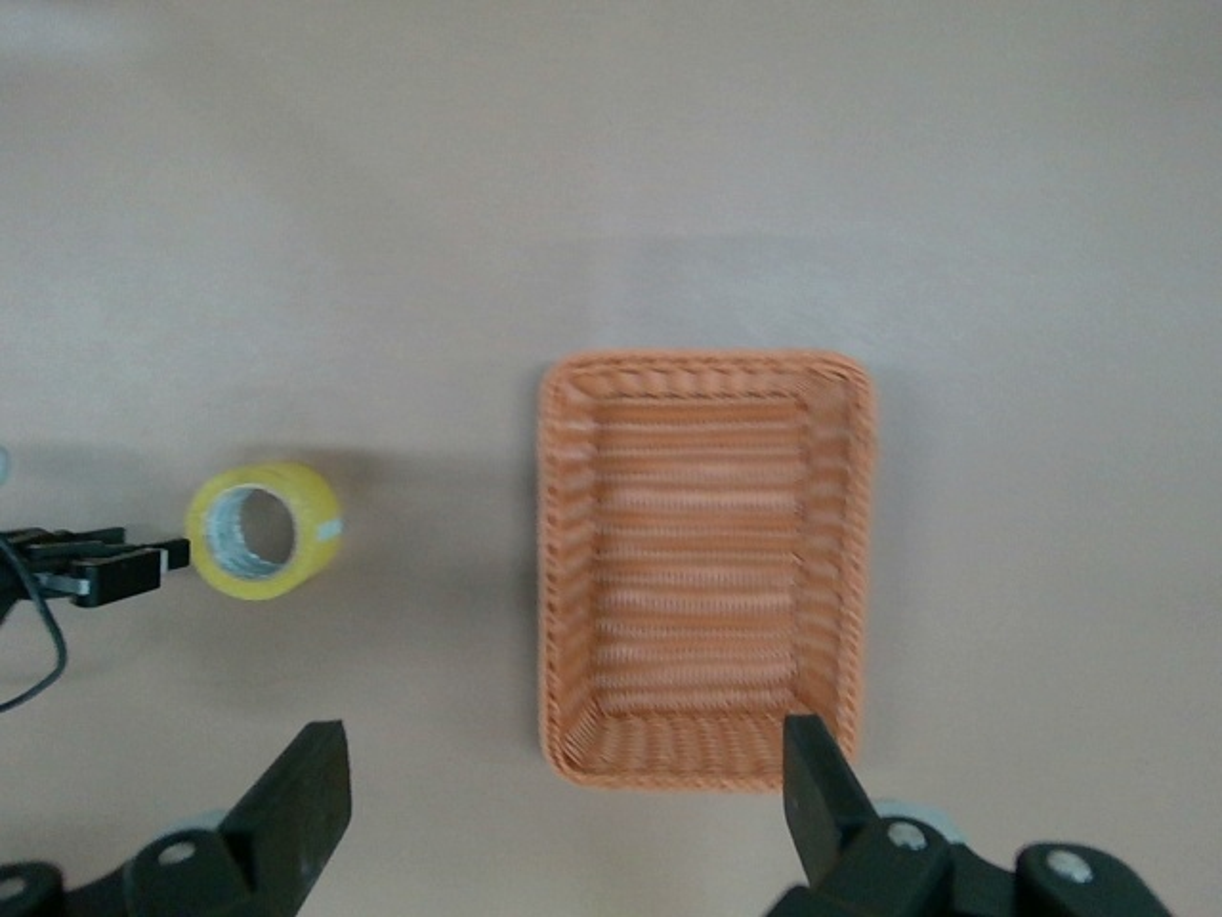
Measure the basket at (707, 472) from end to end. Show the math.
Physical size ≈ 33.3 cm
Endpoints: (706, 352), (706, 788)
Apparent size = 788 − 352 = 436 px
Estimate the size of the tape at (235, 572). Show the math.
Physical size ≈ 10.5 cm
Endpoints: (254, 465), (276, 597)
Apparent size = √((276 − 254)² + (597 − 465)²) = 134 px
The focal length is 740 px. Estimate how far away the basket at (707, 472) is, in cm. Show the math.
Depth = focal length × physical size ÷ apparent size = 740 × 33.3 ÷ 436 = 56.5 cm
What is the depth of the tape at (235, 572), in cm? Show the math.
Depth = focal length × physical size ÷ apparent size = 740 × 10.5 ÷ 134 = 58.0 cm
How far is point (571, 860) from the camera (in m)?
0.64
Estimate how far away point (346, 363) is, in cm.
61.0
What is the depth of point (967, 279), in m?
0.58
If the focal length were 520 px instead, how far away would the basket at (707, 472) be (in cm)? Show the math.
Depth = focal length × physical size ÷ apparent size = 520 × 33.3 ÷ 436 = 39.7 cm
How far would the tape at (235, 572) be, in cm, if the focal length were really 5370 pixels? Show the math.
Depth = focal length × physical size ÷ apparent size = 5370 × 10.5 ÷ 134 = 420.8 cm
